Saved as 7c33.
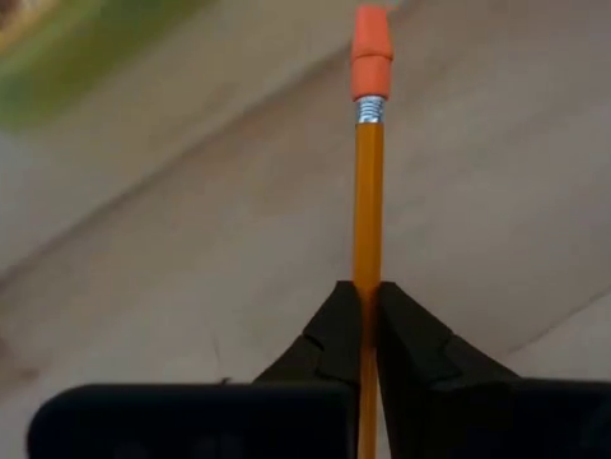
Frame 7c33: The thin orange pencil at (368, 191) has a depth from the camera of 9.6 cm.
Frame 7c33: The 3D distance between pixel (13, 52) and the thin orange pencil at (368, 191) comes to 16.1 cm.
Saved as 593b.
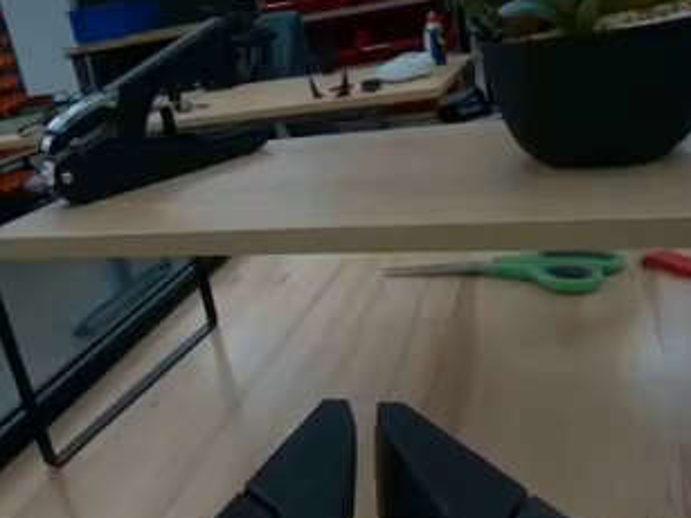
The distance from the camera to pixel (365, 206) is 32.6 cm.
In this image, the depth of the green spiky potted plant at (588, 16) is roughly 28.8 cm.
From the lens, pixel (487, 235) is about 28.1 cm away.
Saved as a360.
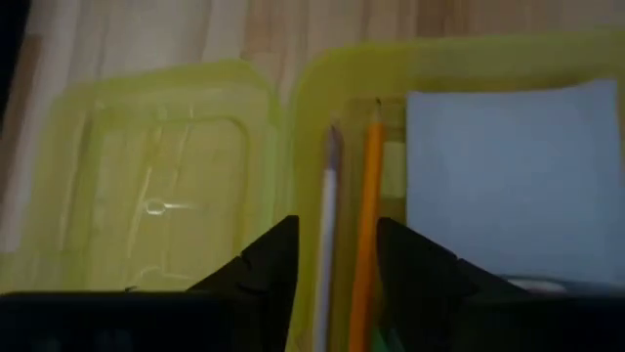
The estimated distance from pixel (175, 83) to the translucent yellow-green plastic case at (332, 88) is 9.1 cm.
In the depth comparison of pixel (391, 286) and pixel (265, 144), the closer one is pixel (391, 286).
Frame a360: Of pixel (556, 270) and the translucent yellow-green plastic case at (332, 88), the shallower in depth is pixel (556, 270).
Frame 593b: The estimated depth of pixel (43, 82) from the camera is 478.4 cm.
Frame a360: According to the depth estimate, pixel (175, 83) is 17.8 cm from the camera.
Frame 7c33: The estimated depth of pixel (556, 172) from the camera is 15.9 cm.
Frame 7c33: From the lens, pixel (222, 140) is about 17.4 cm away.
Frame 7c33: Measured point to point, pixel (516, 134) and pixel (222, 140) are 12.0 cm apart.
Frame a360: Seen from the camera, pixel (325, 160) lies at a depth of 14.6 cm.
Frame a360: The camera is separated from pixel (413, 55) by 15.3 cm.
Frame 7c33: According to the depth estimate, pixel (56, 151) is 18.2 cm from the camera.
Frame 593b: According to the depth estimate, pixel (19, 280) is 352.4 cm from the camera.
